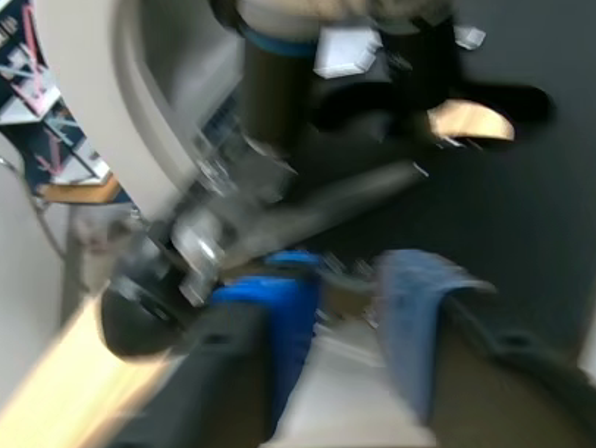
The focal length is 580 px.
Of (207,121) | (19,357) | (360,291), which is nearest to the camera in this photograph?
(360,291)

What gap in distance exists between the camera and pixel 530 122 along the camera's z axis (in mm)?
174

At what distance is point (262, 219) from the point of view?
0.174 m

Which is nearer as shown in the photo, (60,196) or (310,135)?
(310,135)

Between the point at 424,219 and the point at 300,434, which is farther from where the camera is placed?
the point at 300,434

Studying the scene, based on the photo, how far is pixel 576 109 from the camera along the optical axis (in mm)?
160

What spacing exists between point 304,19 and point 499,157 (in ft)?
0.210

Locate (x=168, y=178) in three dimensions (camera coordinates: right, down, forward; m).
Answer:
(-0.046, -0.016, 0.207)

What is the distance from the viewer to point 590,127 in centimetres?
15.4

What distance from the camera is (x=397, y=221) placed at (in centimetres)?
15.8

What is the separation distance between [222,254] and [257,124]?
39 mm

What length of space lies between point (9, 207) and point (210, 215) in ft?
4.682

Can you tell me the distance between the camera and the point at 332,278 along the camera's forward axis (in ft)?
0.510

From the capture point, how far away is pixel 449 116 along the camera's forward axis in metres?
0.461

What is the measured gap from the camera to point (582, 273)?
12.7cm

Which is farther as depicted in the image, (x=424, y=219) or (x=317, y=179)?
(x=317, y=179)

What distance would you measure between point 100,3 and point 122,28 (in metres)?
0.011

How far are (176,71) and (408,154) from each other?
0.317ft

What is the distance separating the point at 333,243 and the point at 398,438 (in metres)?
0.156

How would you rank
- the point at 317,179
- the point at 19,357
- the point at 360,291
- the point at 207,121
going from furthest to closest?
the point at 19,357
the point at 207,121
the point at 317,179
the point at 360,291

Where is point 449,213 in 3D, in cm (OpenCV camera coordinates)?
(4.0, -0.3, 15.3)

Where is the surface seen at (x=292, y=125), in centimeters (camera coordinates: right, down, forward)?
(-0.1, -2.7, 16.2)

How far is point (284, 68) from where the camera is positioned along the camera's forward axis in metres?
0.147
